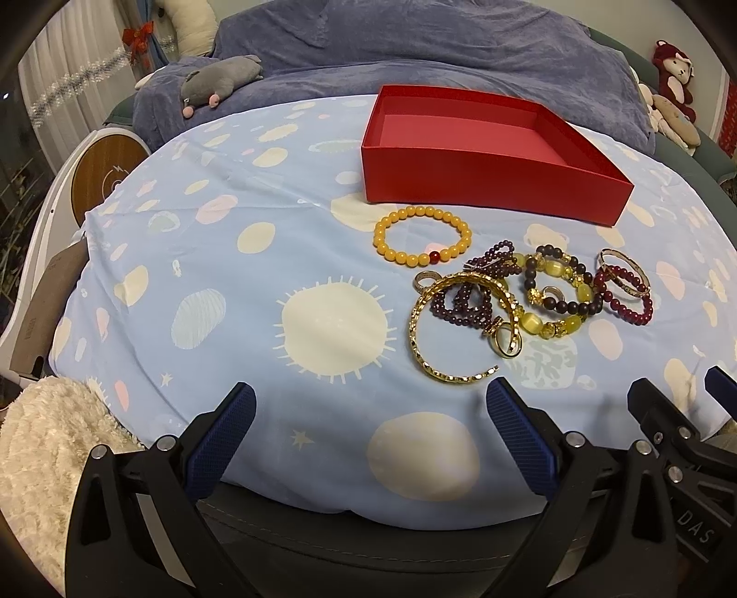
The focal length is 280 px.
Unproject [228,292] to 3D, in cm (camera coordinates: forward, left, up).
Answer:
(17.5, 9.5, 0.4)

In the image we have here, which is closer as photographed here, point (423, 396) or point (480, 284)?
point (423, 396)

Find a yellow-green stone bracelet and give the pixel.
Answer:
(531,324)

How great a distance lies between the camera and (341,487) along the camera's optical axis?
105 mm

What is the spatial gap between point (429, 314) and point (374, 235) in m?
0.070

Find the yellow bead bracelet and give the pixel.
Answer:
(423, 239)

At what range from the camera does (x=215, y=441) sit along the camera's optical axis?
75mm

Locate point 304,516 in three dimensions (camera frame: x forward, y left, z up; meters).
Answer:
(0.100, 0.030, -0.101)

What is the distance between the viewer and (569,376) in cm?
12.4

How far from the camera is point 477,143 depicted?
284 mm

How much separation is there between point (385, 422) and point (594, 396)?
0.119m

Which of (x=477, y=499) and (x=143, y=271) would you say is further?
(x=143, y=271)

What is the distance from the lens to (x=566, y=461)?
0.180 ft

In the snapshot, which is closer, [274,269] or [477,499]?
[477,499]

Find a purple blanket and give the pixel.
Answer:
(438, 51)

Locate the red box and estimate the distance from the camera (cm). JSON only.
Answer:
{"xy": [495, 184], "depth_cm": 18.6}

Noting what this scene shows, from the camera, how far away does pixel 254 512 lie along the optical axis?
100 millimetres

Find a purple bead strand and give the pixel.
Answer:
[466, 293]

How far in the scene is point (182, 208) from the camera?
0.828ft

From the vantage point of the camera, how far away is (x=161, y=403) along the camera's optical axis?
12.8cm

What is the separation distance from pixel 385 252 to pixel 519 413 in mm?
127

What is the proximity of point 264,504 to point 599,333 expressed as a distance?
213 millimetres

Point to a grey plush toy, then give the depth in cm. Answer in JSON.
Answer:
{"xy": [217, 78], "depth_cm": 73.6}
